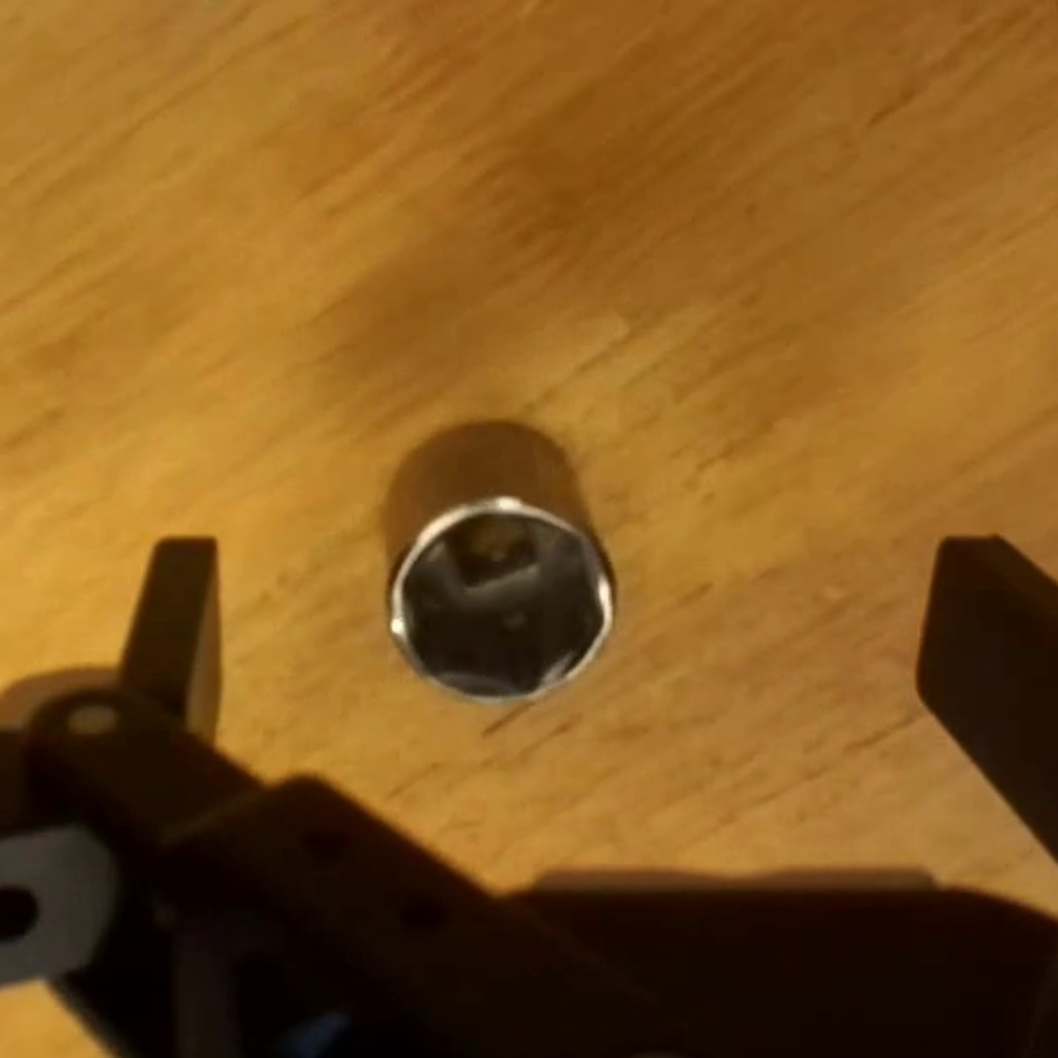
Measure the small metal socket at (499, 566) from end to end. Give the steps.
Actual size: about 3.6 cm
Opposite edges: (491, 421), (508, 700)
Size in pixels = sqrt((508 - 491)^2 + (700 - 421)^2) = 280 px
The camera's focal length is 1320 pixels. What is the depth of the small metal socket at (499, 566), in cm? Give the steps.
Distance from the camera = focal length * actual size / size in pixels = 1320 * 3.6 / 280 = 17.0 cm
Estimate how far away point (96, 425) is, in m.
0.180
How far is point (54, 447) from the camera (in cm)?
18.1
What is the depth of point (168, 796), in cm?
10.3
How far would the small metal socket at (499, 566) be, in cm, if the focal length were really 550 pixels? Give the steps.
Distance from the camera = focal length * actual size / size in pixels = 550 * 3.6 / 280 = 7.1 cm
